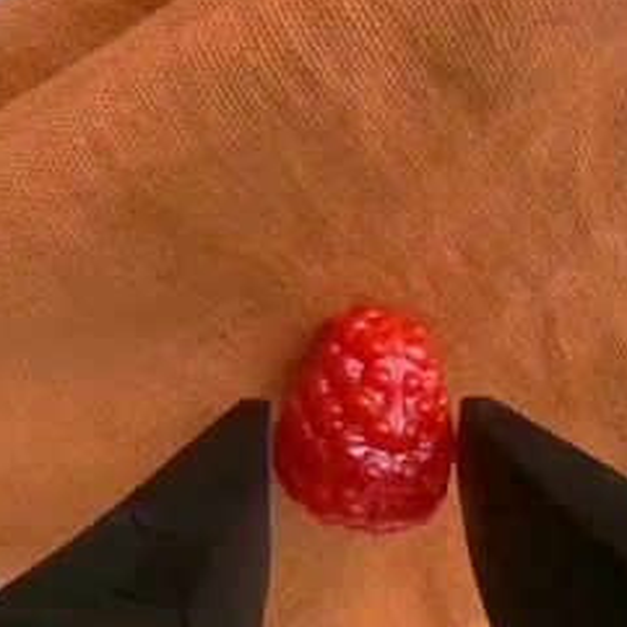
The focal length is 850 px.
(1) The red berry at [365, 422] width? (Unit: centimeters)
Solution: About 2.0 centimeters, judging by the image.
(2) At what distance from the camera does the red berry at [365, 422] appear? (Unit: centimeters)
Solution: The camera is 9.9 centimeters from the red berry at [365, 422].
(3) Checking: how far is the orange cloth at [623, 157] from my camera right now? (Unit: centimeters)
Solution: 9.5 centimeters.
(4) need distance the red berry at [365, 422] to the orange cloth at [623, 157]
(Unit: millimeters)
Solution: Around 42 millimeters.
